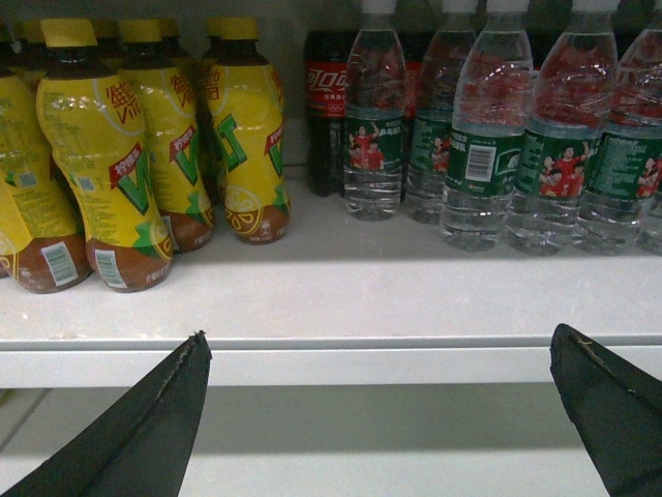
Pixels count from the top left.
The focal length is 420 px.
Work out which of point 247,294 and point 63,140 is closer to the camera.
Point 63,140.
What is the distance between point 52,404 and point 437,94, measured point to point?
About 60.6 cm.
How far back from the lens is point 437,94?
About 40.3 cm.
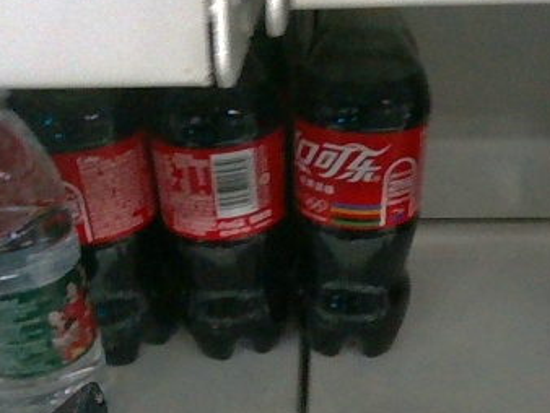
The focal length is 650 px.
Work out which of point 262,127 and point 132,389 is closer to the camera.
Point 262,127.
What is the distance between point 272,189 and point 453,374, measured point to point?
About 16.8 cm.
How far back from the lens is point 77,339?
About 35.0 cm.
